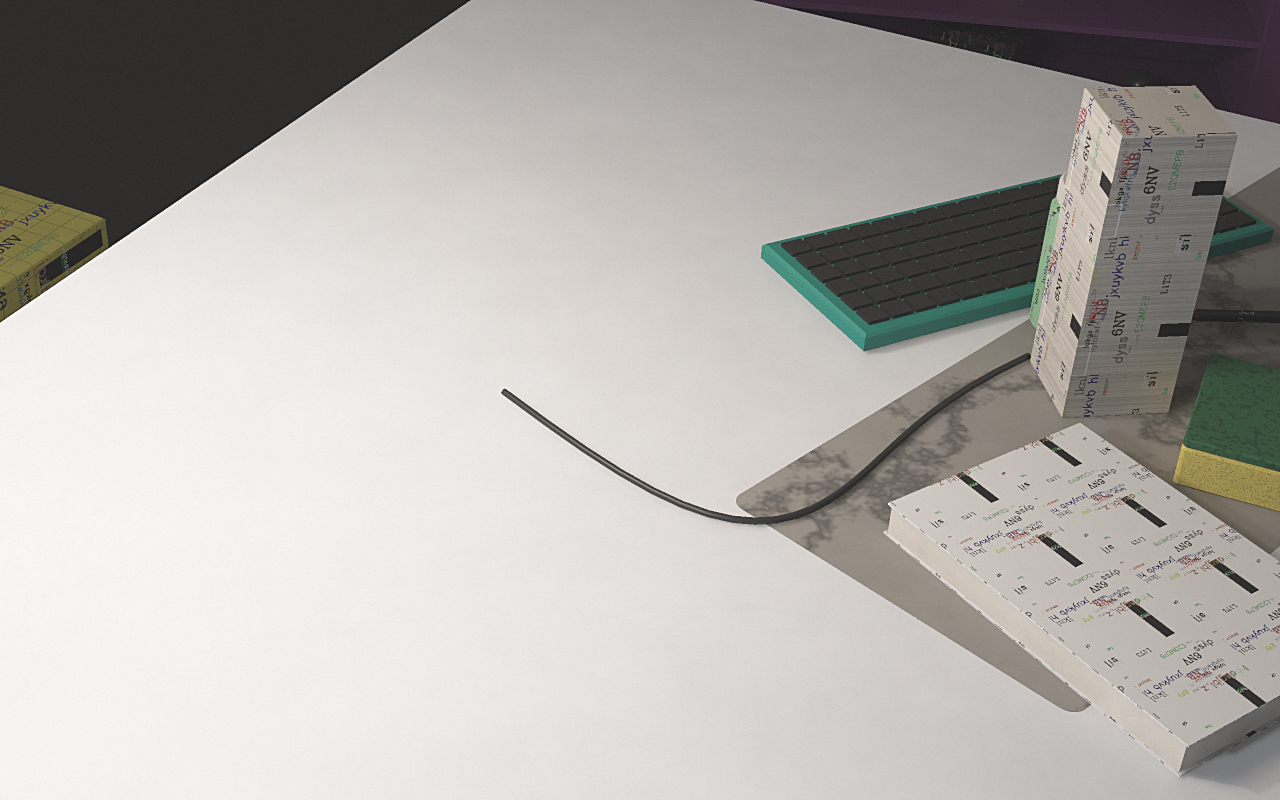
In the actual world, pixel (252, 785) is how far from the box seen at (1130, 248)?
They're about 59.4cm apart.
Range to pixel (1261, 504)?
Looks like 115.1cm.
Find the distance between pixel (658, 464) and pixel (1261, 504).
My estimate is 35.9cm.
